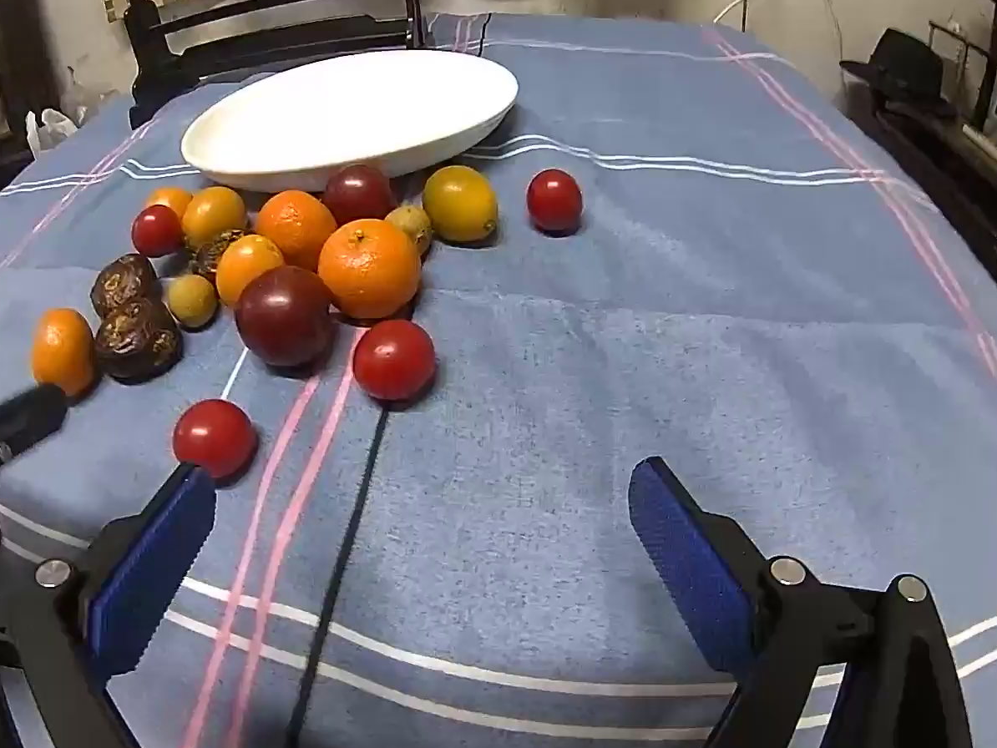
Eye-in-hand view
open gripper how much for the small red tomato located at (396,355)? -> about 0.030m
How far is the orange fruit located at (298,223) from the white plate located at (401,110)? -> about 0.211m
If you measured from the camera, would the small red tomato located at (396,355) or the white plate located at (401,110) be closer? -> the small red tomato
